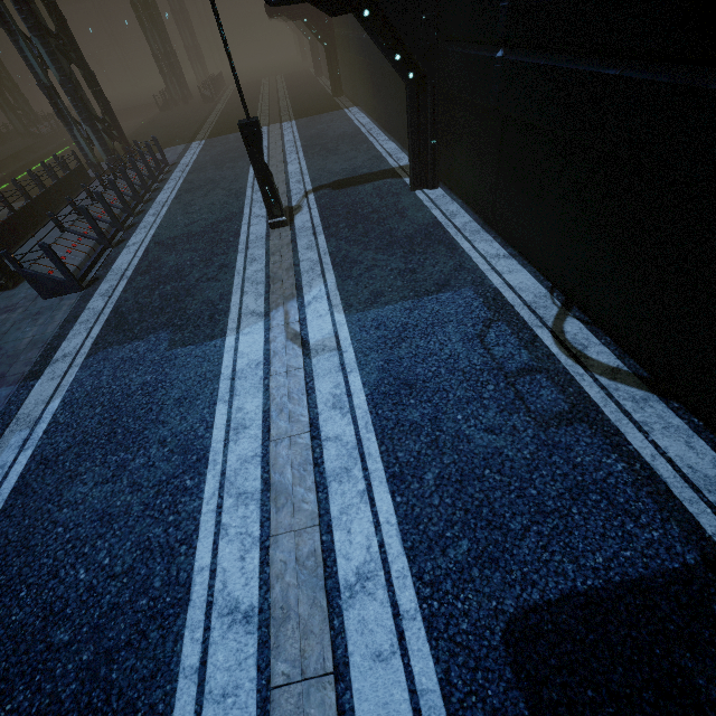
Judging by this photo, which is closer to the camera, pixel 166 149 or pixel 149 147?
pixel 149 147

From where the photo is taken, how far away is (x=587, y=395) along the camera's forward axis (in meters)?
4.61

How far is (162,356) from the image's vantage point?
6.54 meters

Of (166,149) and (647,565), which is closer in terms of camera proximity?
(647,565)

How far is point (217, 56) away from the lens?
58344mm

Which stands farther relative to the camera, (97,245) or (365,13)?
(97,245)

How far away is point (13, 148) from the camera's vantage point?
2895 centimetres

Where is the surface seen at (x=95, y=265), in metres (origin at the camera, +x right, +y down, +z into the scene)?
(-7.18, -2.53, 9.80)

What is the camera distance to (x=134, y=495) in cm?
458

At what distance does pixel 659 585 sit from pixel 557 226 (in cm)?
494

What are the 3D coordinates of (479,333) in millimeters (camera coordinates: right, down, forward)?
(1938, -384, 5715)

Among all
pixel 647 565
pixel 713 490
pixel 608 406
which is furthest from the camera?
pixel 608 406

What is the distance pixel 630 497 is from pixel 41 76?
2313cm

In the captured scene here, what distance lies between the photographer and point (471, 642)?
3.06 metres

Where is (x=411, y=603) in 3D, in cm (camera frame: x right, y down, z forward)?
(49, 228, 332)

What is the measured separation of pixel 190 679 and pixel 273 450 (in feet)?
7.47

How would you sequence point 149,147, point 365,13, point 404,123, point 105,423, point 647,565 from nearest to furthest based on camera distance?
point 647,565, point 105,423, point 365,13, point 404,123, point 149,147

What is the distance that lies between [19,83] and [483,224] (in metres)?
73.6

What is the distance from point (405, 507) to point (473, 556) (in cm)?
81

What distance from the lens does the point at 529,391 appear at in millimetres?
4797

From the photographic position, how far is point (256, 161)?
861cm

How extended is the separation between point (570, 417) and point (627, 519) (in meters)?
1.23

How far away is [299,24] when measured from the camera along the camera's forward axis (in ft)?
96.2
